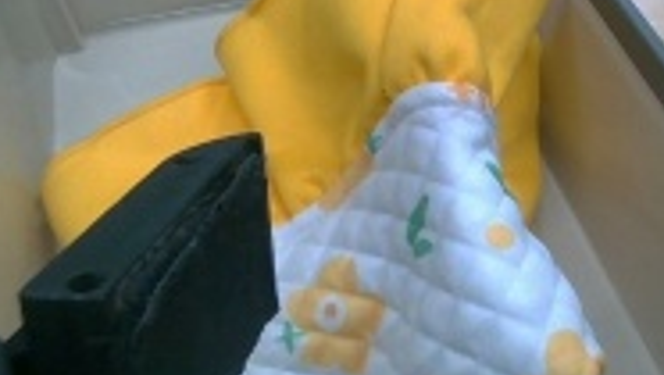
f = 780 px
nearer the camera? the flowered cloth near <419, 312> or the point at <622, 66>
the flowered cloth near <419, 312>
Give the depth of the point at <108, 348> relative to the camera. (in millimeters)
69 millimetres
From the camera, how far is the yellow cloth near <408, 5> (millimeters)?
202 millimetres
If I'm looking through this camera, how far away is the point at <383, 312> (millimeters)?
201 millimetres
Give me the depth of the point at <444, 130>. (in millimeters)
187 millimetres
